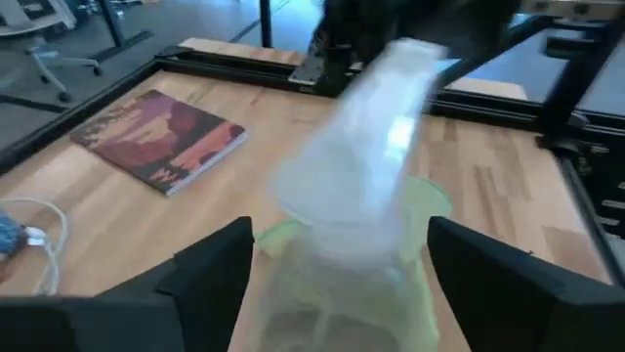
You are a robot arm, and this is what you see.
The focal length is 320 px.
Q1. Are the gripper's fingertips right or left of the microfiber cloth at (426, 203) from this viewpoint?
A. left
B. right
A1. A.

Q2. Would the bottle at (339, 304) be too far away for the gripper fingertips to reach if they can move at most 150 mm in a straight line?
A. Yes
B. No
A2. A.

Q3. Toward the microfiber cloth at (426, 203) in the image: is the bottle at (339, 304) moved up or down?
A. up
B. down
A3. A.

